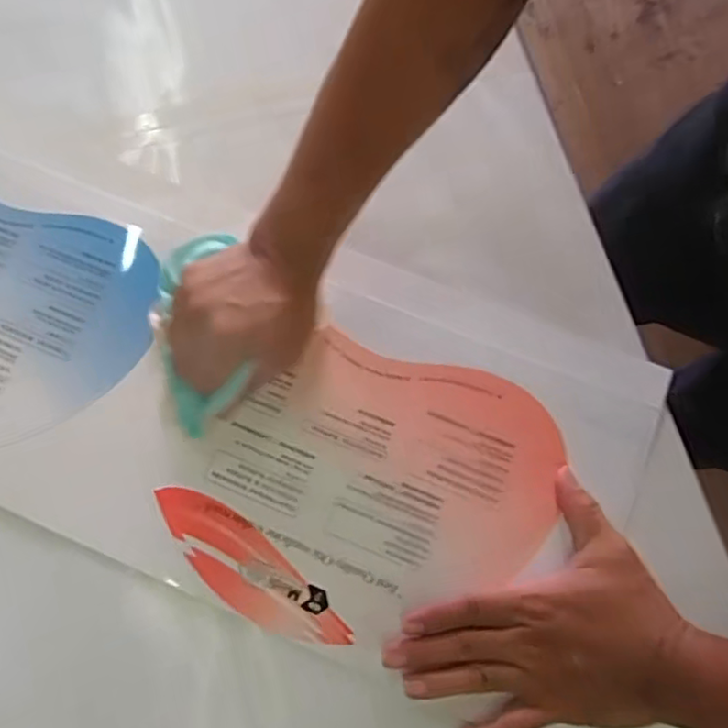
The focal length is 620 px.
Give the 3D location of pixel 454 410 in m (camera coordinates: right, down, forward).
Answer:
(0.060, 0.034, 0.462)

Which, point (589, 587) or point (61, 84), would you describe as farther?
point (61, 84)

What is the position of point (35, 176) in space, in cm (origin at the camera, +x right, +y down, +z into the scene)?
(-26.0, -14.8, 45.8)

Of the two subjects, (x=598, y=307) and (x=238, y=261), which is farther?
(x=598, y=307)

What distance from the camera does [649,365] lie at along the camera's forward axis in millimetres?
486

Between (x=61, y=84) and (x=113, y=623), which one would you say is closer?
(x=113, y=623)

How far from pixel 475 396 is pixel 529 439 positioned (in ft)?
0.15

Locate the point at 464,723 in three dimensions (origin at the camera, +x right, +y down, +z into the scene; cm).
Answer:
(6.0, 22.8, 40.6)

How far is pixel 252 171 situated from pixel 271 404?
0.19 metres

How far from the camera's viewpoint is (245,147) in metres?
0.50

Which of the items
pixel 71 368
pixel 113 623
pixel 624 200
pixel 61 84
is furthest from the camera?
pixel 624 200

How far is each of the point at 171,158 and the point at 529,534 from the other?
0.39m

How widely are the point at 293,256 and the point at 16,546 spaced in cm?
27.4

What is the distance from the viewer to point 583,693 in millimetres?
397

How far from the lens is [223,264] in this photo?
1.366ft

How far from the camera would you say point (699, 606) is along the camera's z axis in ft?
1.47

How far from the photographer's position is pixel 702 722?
1.259 feet

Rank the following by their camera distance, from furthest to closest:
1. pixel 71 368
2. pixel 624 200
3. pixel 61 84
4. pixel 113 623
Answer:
pixel 624 200, pixel 61 84, pixel 71 368, pixel 113 623

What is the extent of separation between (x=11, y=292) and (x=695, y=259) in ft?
1.91

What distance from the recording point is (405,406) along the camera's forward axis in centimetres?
45.7

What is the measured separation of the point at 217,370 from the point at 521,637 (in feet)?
0.83

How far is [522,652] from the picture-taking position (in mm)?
403

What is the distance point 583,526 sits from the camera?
44.0cm
